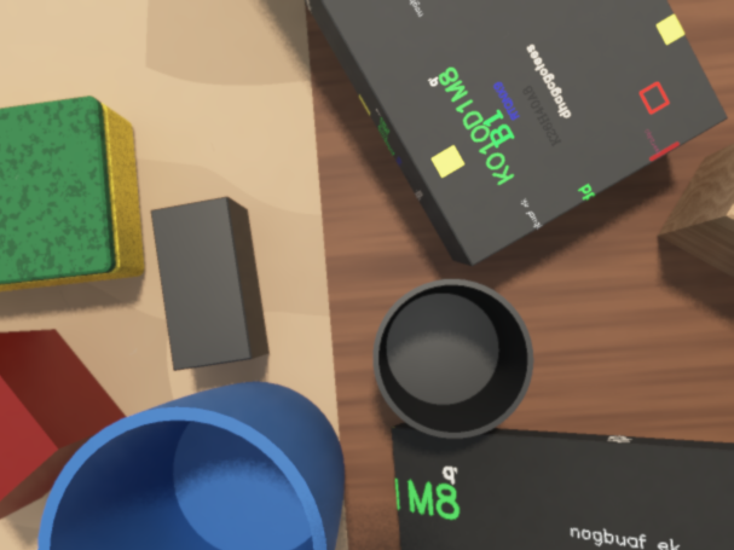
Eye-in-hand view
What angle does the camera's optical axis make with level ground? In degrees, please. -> 85°.
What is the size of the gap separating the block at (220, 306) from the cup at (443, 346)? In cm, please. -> 4.6 centimetres.
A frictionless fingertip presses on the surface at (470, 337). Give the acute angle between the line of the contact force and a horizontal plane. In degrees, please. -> 90°.
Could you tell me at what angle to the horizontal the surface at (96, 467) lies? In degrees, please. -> 89°.
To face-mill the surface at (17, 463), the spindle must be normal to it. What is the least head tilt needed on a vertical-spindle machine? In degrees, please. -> 0°.
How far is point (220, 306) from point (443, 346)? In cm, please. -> 8.8 centimetres.
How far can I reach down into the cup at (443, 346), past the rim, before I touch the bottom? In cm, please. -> 4.5 centimetres.
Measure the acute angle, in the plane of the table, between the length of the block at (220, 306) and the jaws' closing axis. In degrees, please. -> 82°.
